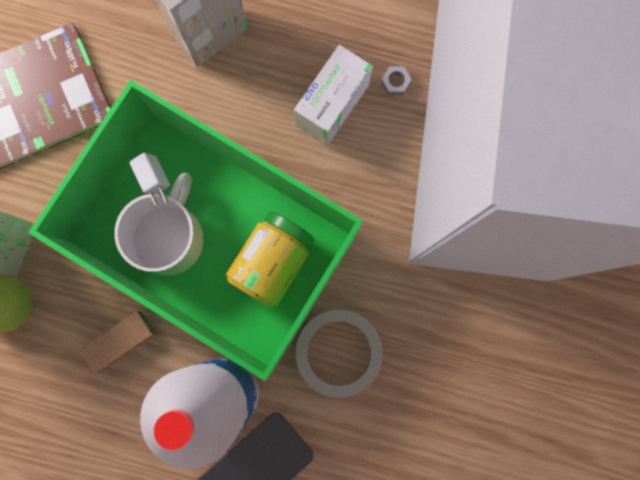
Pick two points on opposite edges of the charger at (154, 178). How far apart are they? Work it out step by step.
Actual span ≈ 3.0 cm
Edge pixels: (140, 185), (164, 174)
Span in pixels = √((164 − 140)² + (185 − 174)²) = 26 px
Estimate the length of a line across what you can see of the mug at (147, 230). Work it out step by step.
Actual span ≈ 9.5 cm
Edge pixels: (115, 237), (197, 220)
Span in pixels = √((197 − 115)² + (237 − 220)²) = 84 px
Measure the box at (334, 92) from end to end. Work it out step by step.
Actual span ≈ 10.9 cm
Edge pixels: (307, 132), (358, 57)
Span in pixels = √((358 − 307)² + (132 − 57)²) = 91 px
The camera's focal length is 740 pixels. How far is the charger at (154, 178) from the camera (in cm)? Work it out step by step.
Depth = focal length × actual span ÷ span in pixels = 740 × 3.0 ÷ 26 = 85.4 cm
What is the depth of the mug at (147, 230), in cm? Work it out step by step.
Depth = focal length × actual span ÷ span in pixels = 740 × 9.5 ÷ 84 = 83.7 cm
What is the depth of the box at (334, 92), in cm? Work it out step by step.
Depth = focal length × actual span ÷ span in pixels = 740 × 10.9 ÷ 91 = 88.6 cm
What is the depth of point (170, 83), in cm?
93.5
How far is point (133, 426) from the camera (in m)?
0.886
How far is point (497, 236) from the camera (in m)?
0.594
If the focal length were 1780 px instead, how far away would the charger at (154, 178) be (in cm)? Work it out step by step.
Depth = focal length × actual span ÷ span in pixels = 1780 × 3.0 ÷ 26 = 205.4 cm
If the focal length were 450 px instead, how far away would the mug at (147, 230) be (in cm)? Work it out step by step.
Depth = focal length × actual span ÷ span in pixels = 450 × 9.5 ÷ 84 = 50.9 cm
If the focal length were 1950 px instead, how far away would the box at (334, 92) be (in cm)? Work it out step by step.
Depth = focal length × actual span ÷ span in pixels = 1950 × 10.9 ÷ 91 = 233.6 cm
